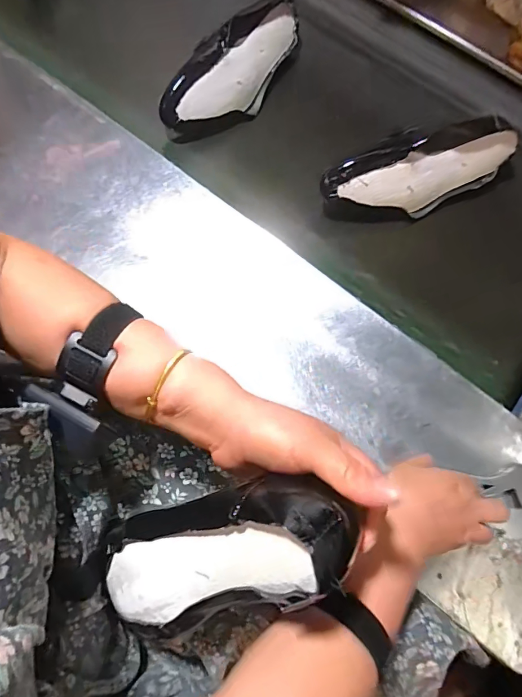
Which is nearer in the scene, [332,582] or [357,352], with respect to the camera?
[332,582]

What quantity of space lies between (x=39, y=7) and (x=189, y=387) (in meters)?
0.801

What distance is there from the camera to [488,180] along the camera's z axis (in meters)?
0.592

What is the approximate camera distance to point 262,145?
2.176ft

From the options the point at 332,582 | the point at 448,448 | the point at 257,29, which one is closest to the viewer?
the point at 332,582

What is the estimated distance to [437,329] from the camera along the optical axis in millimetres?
544

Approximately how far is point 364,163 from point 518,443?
1.248 feet

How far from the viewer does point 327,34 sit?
0.711m

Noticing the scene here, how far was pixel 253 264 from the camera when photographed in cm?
51.7

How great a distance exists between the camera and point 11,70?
1.917ft

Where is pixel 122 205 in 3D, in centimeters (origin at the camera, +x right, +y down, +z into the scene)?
(-17.9, -18.5, 54.1)

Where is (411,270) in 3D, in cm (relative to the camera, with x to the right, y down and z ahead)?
(28.2, -14.7, 77.5)

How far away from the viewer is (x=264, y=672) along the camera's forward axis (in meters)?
0.265

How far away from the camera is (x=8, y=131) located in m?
0.574

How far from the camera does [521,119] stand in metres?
0.666

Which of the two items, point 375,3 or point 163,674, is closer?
point 163,674

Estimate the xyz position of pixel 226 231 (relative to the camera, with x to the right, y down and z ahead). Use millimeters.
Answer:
(-44, -149, 528)

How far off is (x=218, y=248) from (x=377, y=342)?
0.229 metres

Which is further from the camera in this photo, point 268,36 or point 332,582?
point 268,36

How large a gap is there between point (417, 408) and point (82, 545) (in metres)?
0.366

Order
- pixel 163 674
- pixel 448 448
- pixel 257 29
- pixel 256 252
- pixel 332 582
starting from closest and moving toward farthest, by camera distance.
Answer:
pixel 332 582 → pixel 163 674 → pixel 448 448 → pixel 256 252 → pixel 257 29

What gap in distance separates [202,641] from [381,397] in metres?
0.307

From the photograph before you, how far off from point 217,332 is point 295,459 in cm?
27.9
